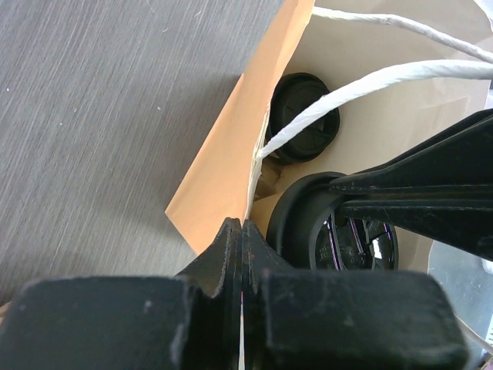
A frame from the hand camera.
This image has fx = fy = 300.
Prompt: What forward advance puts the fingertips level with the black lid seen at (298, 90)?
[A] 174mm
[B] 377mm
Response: A

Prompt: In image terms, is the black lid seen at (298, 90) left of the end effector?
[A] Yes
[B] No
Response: B

